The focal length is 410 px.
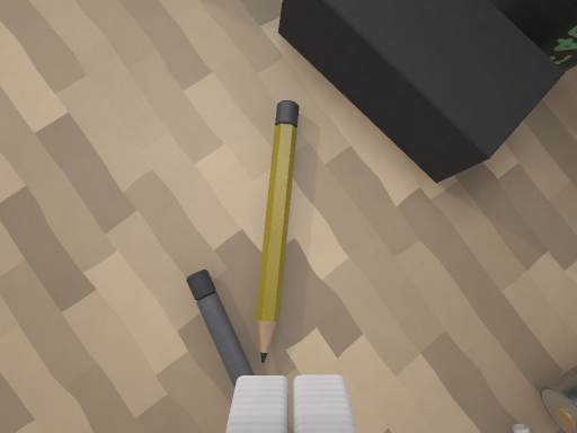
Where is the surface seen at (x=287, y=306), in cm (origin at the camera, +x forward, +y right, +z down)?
(17.7, 0.0, 3.8)

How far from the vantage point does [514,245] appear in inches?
7.53

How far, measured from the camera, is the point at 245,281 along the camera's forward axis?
0.176 m

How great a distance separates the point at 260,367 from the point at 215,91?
0.399 ft

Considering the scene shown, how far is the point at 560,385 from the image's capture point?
16.9 cm

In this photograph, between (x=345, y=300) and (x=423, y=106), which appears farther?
(x=345, y=300)

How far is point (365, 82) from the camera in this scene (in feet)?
0.559

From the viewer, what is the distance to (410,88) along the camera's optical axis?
152mm

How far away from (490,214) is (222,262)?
125 mm

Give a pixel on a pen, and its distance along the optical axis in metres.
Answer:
(219, 326), 0.163 metres

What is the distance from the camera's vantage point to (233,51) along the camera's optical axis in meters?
0.189

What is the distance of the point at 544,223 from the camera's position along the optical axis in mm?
194

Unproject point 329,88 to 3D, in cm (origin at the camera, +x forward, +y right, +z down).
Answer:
(19.2, 1.9, -6.0)

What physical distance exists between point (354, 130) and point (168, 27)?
97 mm

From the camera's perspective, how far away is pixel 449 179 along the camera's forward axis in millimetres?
192

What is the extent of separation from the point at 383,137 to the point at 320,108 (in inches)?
1.26

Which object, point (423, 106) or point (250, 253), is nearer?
point (423, 106)

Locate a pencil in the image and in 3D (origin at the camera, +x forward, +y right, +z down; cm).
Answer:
[276,223], at (17.1, -0.5, 0.3)

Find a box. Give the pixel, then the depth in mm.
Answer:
(426, 71), 150 mm
